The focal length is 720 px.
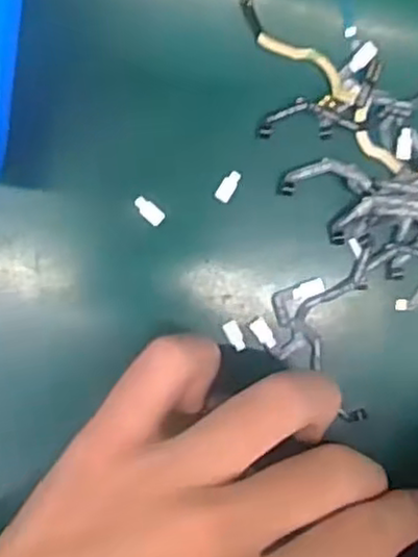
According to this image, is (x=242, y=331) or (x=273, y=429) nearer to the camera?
(x=273, y=429)

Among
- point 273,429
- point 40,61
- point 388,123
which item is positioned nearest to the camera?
point 273,429

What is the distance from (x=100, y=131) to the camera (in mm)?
234

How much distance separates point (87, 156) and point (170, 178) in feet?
0.091

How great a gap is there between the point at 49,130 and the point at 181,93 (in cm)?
4.4

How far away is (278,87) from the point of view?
24.2 centimetres

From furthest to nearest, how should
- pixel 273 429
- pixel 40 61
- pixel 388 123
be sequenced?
pixel 388 123
pixel 40 61
pixel 273 429

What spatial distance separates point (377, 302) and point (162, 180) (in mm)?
86

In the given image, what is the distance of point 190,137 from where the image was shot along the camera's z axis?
9.42 inches

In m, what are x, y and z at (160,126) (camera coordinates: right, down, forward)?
(-0.016, -0.049, 0.237)

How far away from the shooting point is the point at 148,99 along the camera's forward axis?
0.770 ft

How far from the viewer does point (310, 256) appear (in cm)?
24.8

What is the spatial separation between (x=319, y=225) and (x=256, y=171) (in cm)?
2.8

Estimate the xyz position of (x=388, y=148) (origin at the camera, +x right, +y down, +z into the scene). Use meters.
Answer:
(0.062, -0.045, 0.251)

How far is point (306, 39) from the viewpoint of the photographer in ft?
0.800

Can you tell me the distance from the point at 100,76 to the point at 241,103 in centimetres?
4.6

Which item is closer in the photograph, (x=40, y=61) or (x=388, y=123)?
(x=40, y=61)

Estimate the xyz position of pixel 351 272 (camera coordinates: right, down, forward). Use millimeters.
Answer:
(49, -2, 251)

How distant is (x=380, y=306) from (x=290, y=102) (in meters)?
0.077

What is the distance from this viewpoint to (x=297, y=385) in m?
0.204

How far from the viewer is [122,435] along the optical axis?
0.207 m

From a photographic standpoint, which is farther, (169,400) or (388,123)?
(388,123)

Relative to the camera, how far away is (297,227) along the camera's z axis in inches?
9.74
